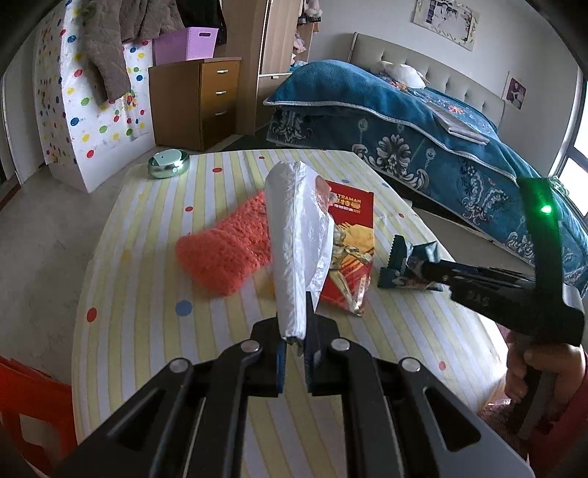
1. Which is nearer to the camera, would you say: the orange fuzzy glove at (228, 250) or pixel (465, 136)?
the orange fuzzy glove at (228, 250)
2. I'd like the distance from the camera to the round metal tin at (168, 164). (Unit: centimetres) Roughly is fine.
about 27 centimetres
3. How far apart, point to point, are the striped table at (147, 279) and the blue bed at (423, 121)? (Unit: centimetres) Roughly is fine.
about 55 centimetres
4. Roughly how far is the white plastic wrapper at (296, 243) from the round metal tin at (168, 164) in the actual scene? (Unit: centimetres) Roughly is fine.
about 27 centimetres
5. Would you say pixel (158, 160) or the white plastic wrapper at (296, 243) is farther from the camera?
pixel (158, 160)
6. Identify the one closer to the camera: the striped table at (147, 279) or the blue bed at (423, 121).
the striped table
7. Need depth of pixel (122, 132) from the camera. (Unit: centimetres) Roughly is fine.
about 90 centimetres
8. Need to know how much deeper pixel (414, 191) is than pixel (125, 271). (Unit: centimetres) Roughly is fine.
about 37 centimetres
